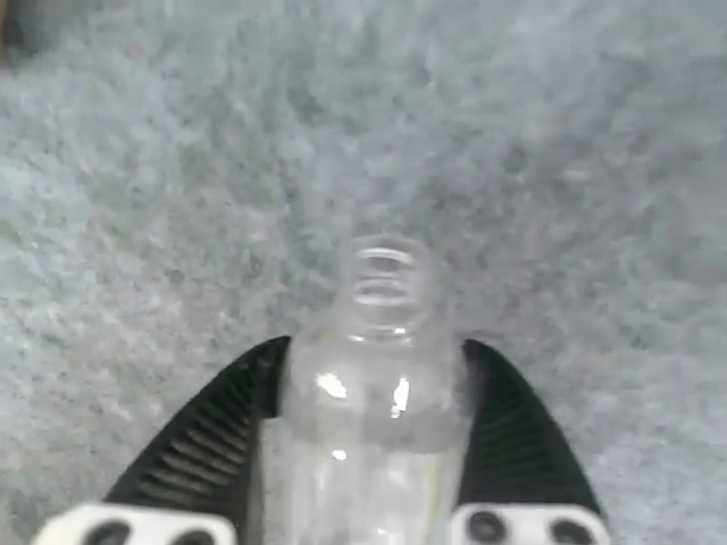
Tell me the distance from the camera to the spot at pixel (482, 433). Use mm. Return JSON.
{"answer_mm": 99}

How far back from the lens is the spot at pixel (609, 404), in mm? Return JSON.
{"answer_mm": 143}

Given the spot at pixel (273, 308) and the spot at pixel (407, 127), return the one farther from the camera. Return JSON.
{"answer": "spot at pixel (273, 308)"}

What depth would a depth sensor at the camera report for the spot at pixel (507, 73), in mm? Return JSON.
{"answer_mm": 106}

